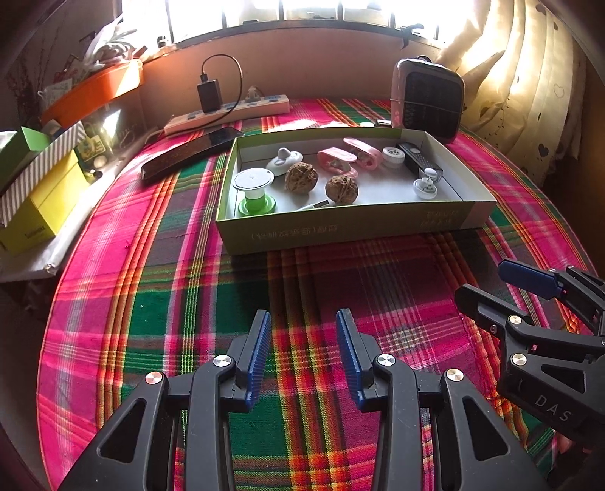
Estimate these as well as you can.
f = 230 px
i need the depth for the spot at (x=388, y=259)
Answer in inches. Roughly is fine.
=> around 7 in
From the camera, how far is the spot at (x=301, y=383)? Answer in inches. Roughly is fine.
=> around 5 in
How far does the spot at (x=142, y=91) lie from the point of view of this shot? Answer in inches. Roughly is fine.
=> around 15 in
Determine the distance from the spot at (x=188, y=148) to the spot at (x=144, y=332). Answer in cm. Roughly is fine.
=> around 27 cm
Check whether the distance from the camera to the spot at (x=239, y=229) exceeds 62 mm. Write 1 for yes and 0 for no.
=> 1
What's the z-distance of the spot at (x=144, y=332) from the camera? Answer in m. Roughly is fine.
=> around 0.13 m
